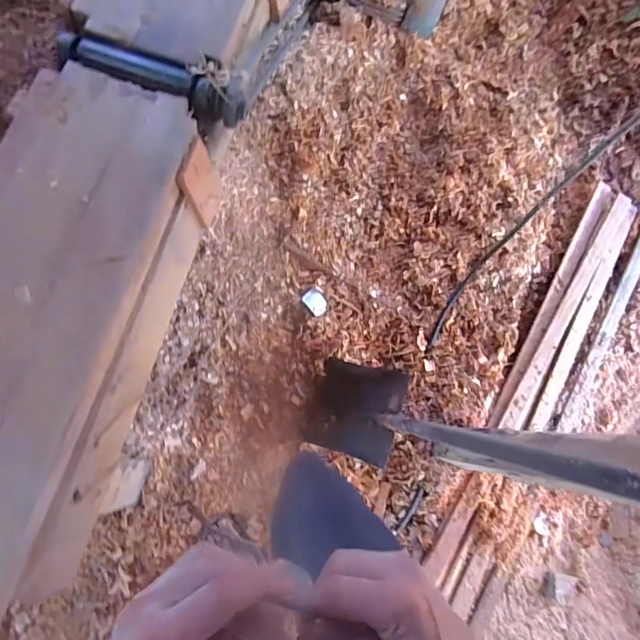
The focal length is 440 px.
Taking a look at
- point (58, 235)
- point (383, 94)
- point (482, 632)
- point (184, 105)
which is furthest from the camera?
point (383, 94)

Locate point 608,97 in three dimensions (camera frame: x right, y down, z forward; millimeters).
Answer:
(930, -715, 1475)

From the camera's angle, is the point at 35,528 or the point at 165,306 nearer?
the point at 35,528

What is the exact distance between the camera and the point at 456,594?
1.133m

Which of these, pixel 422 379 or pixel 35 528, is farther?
pixel 422 379

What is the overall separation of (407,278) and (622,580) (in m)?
1.100

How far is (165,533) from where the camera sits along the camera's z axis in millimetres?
1053

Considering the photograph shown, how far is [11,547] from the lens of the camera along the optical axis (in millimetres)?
601

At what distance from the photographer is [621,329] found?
4.463 ft

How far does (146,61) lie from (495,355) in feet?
3.613

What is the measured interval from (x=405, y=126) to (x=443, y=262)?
18.57 inches

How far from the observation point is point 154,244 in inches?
30.14

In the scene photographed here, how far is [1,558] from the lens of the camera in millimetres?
595

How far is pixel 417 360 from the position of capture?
1.257m

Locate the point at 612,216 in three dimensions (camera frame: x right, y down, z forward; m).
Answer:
(0.893, -0.313, 1.382)

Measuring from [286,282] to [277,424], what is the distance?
15.38 inches

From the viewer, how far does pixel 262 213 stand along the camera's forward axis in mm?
1231

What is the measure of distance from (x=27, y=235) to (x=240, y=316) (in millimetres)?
562

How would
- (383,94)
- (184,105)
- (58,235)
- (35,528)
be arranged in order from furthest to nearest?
1. (383,94)
2. (184,105)
3. (58,235)
4. (35,528)

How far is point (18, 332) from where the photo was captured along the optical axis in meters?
0.655

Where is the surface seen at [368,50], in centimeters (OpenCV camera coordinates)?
(15.3, -86.1, 144.9)

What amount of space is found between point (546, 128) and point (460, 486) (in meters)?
1.145

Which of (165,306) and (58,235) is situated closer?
(58,235)
